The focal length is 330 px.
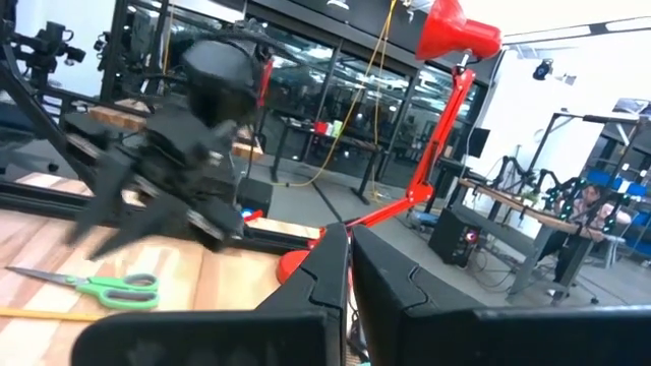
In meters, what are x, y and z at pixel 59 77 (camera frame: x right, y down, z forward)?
(-1.352, -0.520, 1.659)

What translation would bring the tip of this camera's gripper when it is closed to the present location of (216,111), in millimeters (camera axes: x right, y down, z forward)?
(-120, -88, 222)

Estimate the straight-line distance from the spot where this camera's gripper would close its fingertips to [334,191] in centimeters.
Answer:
479.7

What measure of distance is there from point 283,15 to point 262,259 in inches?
180.39

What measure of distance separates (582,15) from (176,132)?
12.641 feet

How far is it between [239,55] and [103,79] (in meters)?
1.755

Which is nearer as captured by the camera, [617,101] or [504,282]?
[504,282]

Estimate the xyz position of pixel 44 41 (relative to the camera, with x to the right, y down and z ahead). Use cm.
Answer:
(-129.3, -63.9, 150.3)

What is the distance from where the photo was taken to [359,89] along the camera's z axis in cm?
497.2

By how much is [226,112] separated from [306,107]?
4655 mm

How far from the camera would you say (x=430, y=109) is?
5.265m

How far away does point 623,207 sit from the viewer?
333.2 cm

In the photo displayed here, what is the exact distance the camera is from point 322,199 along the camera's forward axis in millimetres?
4353

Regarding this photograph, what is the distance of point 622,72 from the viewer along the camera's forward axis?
12.013ft

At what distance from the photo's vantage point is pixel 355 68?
4.886 metres

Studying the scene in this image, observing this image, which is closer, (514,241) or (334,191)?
(514,241)

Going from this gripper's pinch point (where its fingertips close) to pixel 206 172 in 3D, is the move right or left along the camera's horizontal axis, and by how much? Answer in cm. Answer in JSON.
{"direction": "left", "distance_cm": 12.5}

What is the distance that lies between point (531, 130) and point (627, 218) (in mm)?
1411

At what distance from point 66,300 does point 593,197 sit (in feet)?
13.339

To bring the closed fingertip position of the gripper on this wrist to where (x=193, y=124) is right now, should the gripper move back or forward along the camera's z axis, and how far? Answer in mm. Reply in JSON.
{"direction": "forward", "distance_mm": 183}

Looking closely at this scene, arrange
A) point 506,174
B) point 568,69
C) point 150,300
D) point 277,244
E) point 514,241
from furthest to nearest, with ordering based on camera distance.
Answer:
point 568,69 → point 506,174 → point 514,241 → point 277,244 → point 150,300

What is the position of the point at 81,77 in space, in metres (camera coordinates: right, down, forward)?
(-1.276, -0.537, 1.711)

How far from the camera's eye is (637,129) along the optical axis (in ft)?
10.290

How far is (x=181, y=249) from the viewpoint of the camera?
1.967 feet

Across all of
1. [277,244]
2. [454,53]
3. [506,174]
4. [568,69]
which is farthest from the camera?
[568,69]

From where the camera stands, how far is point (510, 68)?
4.806 m

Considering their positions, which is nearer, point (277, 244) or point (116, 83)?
point (277, 244)
